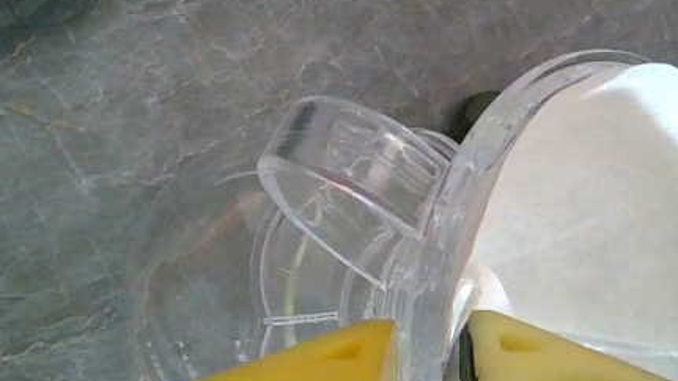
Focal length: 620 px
The camera's distance to the coffee filter @ (617,194) comes out to 140 millimetres.
To center on the coffee filter @ (617,194), the arm must translate right.
